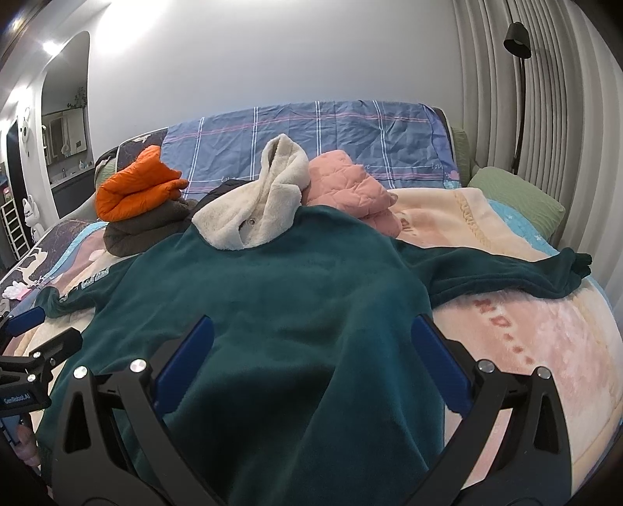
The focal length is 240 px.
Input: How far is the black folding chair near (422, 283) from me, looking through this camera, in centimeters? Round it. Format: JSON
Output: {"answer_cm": null}
